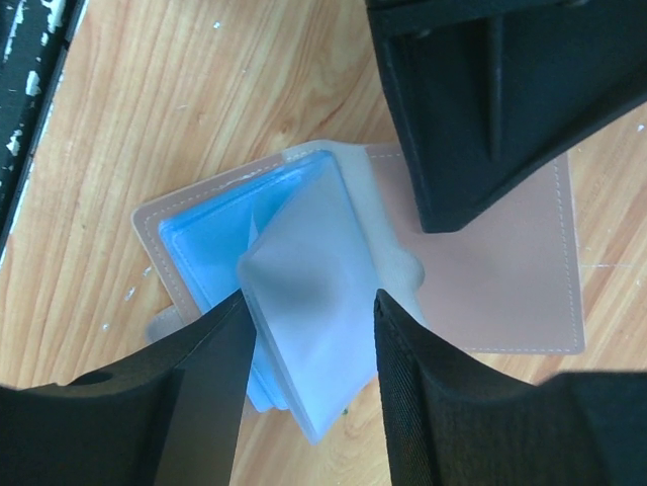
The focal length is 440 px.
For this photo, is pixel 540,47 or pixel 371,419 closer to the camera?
pixel 540,47
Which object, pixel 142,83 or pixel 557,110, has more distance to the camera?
pixel 142,83
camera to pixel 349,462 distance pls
around 22.5 cm
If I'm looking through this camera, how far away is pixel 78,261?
around 15.9 cm
